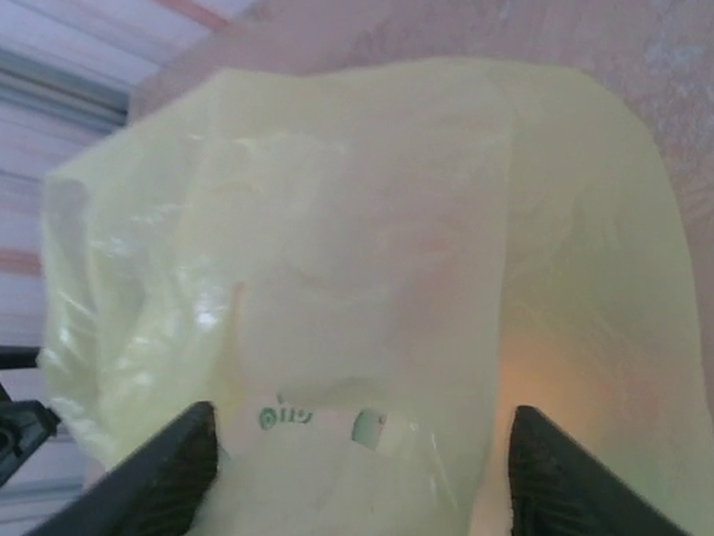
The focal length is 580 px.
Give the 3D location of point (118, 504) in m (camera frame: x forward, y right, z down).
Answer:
(0.066, -0.027, 0.026)

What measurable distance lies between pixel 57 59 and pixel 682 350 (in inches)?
32.03

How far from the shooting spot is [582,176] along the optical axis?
33.0 cm

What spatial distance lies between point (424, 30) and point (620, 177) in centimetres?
21.5

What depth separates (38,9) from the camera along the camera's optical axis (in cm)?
66.2

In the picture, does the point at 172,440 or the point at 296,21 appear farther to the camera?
the point at 296,21

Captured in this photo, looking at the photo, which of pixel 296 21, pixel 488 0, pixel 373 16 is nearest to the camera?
pixel 488 0

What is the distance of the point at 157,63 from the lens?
77.8cm

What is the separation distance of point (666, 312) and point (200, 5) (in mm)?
589

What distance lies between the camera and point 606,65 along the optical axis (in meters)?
0.341

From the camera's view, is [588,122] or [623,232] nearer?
[623,232]

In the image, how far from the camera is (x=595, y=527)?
6.4 cm

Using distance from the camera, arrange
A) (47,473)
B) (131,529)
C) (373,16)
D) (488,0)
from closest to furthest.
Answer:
(131,529)
(488,0)
(373,16)
(47,473)

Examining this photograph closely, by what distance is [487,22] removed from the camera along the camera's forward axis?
0.407 m

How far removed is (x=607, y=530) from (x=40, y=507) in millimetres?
874

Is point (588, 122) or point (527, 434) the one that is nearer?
point (527, 434)

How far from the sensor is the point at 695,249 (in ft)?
0.966

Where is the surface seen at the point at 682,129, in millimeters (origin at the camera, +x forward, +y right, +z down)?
(307, 176, -75)

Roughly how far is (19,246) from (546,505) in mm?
844

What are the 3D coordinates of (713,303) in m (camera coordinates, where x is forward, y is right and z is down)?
(0.286, 0.177, 0.018)

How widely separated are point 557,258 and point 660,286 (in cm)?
5.2

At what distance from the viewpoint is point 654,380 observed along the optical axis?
0.936 ft

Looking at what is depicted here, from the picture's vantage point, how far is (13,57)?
75.7cm
